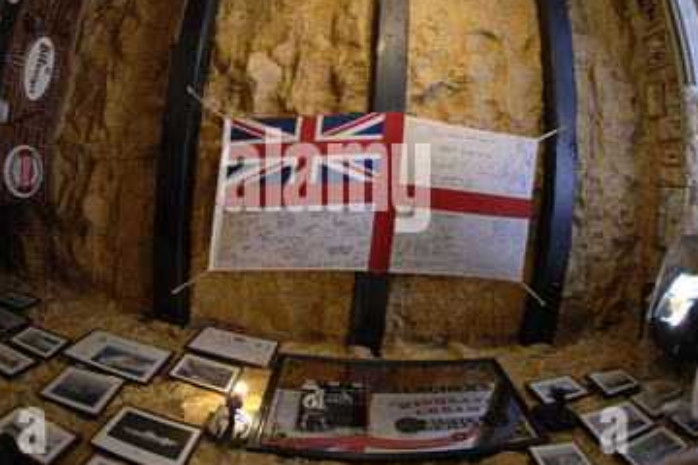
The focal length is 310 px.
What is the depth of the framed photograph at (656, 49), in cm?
299.4
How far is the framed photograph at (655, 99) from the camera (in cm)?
302.7
